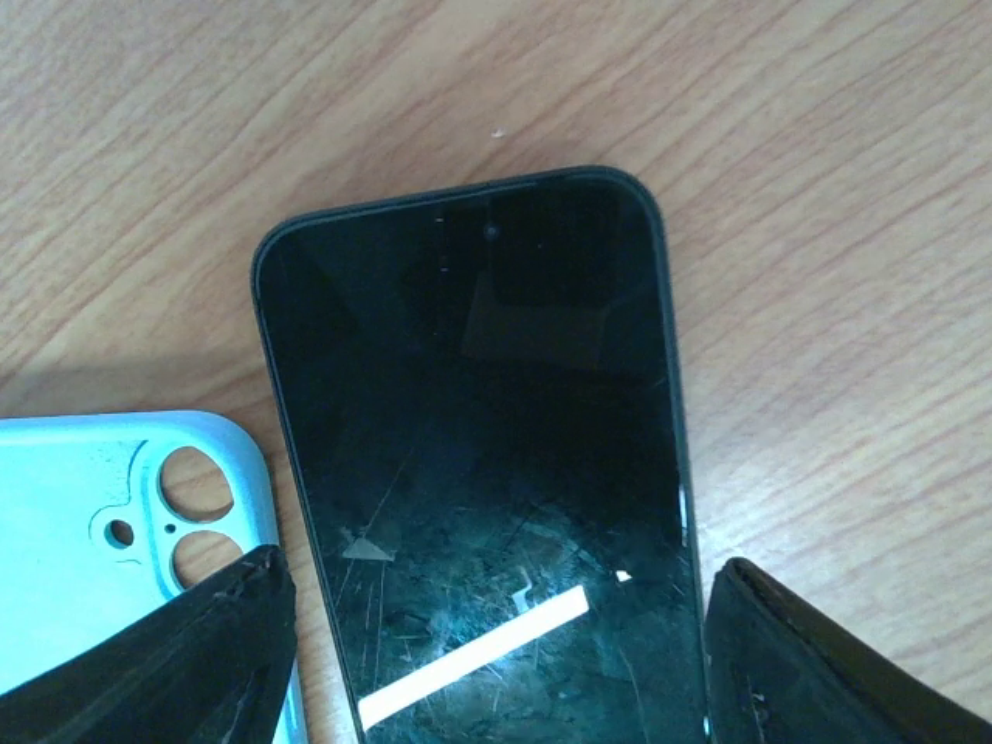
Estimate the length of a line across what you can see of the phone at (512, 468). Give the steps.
True span ~ 7.0 cm
Edge pixels: (299, 494), (686, 448)
Apparent span = sqrt((686 - 299)**2 + (494 - 448)**2) = 390 px
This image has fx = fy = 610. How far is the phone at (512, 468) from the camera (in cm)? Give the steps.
Depth = focal length * true span / apparent span = 610 * 7.0 / 390 = 10.9 cm
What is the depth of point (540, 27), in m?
0.10
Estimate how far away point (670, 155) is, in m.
0.11
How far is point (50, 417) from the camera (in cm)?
11.7
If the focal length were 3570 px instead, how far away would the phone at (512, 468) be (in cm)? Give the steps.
Depth = focal length * true span / apparent span = 3570 * 7.0 / 390 = 64.1 cm
